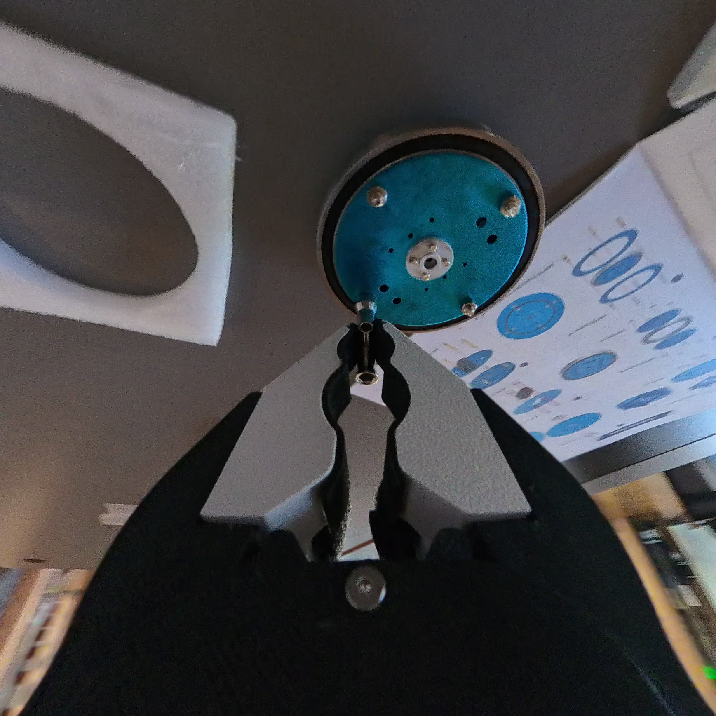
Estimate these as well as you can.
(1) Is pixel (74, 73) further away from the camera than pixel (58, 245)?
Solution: No.
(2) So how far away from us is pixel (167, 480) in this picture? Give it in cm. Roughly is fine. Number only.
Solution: 7
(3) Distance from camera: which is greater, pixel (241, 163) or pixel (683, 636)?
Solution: pixel (683, 636)
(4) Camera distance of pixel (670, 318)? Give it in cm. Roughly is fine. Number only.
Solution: 20
